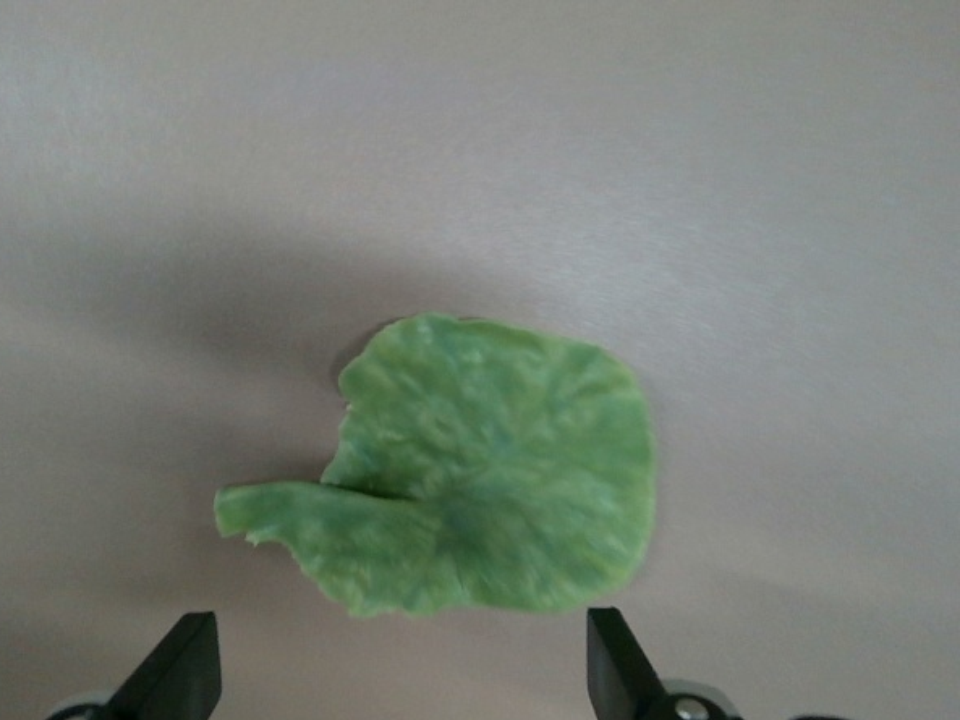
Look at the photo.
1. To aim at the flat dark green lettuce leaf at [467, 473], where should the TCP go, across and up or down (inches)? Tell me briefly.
0.7 inches to the right and 1.0 inches up, roughly.
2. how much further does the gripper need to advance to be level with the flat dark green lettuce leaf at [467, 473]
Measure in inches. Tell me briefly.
Approximately 2.1 inches.
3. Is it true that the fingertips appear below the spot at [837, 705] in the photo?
No.
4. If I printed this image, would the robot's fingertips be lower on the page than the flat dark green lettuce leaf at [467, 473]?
Yes.
